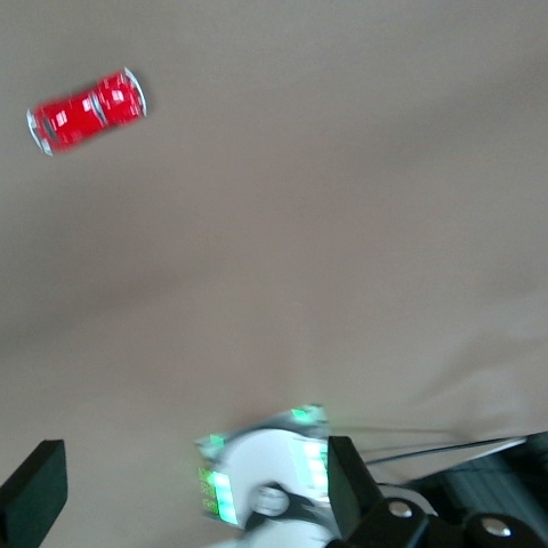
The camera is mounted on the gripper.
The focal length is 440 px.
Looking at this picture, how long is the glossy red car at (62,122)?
Approx. 117mm
